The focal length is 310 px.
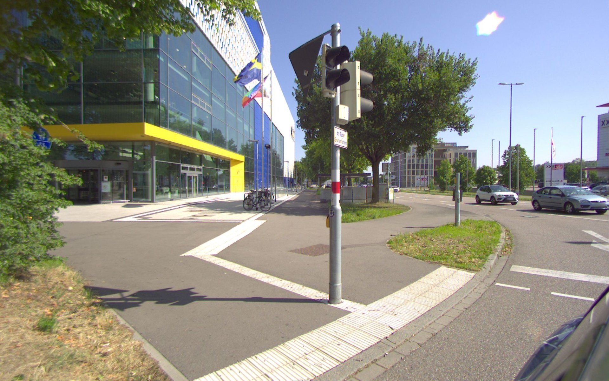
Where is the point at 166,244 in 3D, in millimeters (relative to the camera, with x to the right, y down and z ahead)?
(-3831, 1575, 8990)

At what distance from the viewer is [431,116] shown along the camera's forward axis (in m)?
17.9

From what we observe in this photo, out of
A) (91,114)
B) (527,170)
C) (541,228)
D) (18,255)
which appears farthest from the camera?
(527,170)

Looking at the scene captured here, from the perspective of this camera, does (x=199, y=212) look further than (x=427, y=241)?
Yes

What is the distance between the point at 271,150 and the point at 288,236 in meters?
16.0

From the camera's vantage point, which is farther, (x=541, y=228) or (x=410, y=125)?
(x=410, y=125)

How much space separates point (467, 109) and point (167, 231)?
16254mm

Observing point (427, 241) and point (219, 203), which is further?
point (219, 203)

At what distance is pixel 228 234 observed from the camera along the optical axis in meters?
10.4

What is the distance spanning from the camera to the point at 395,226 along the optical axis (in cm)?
1200

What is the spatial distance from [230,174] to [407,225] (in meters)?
33.7

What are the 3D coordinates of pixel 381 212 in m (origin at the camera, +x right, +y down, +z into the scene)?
(4.01, 1.24, 15.63)

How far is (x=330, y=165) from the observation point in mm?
55554

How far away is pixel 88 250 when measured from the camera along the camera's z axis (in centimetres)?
852

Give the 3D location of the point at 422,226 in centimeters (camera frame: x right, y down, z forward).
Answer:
(438, 139, 1132)

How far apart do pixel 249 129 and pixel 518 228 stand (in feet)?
143

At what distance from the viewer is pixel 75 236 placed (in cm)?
1059

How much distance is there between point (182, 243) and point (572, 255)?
31.2 feet

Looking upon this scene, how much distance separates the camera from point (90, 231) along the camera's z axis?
38.1 ft

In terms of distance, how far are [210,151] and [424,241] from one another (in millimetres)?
26959

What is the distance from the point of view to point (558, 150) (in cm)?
5137

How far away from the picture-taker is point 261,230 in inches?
446

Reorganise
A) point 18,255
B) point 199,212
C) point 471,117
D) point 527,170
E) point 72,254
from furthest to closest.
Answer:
1. point 527,170
2. point 471,117
3. point 199,212
4. point 72,254
5. point 18,255
